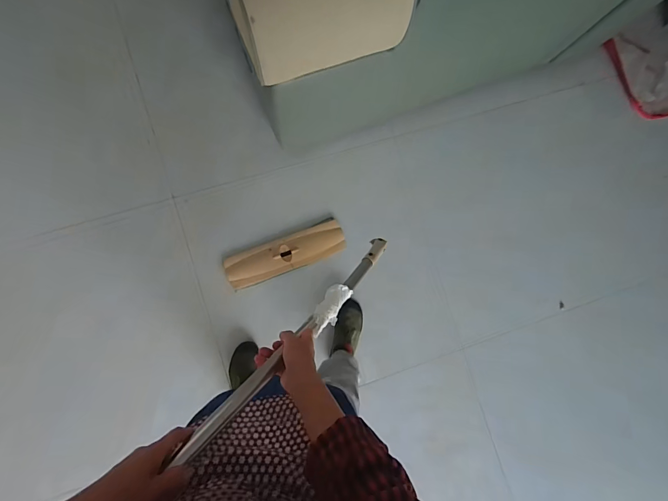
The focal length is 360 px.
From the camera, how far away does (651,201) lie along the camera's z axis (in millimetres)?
1454

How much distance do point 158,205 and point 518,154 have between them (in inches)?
50.00

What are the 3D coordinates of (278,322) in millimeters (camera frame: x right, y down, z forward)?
(-183, 236, 1172)

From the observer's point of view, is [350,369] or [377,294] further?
[377,294]

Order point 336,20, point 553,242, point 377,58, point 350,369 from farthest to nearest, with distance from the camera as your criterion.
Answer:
point 553,242, point 377,58, point 350,369, point 336,20

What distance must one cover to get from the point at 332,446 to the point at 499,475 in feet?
3.827

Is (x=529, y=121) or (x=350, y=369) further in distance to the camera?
(x=529, y=121)

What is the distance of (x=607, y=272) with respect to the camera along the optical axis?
1.449 metres

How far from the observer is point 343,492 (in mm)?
370

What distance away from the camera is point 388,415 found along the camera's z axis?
50.82 inches

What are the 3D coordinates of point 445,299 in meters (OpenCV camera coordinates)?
(0.410, 0.180, 1.316)

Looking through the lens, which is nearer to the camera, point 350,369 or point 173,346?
point 350,369

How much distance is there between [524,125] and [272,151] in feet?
2.960

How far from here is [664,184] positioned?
1.453 m

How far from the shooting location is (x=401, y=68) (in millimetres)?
1237

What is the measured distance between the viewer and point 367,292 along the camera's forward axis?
1332 millimetres

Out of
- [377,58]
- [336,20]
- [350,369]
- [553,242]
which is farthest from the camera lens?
[553,242]

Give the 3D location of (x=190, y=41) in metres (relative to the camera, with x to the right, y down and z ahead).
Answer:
(-0.480, -0.699, 1.200)

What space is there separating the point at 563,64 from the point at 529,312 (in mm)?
881

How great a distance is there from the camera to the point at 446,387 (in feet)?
4.221

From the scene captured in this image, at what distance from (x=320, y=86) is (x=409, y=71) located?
32.0cm

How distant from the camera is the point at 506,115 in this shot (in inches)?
51.13

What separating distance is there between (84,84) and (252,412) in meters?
1.165
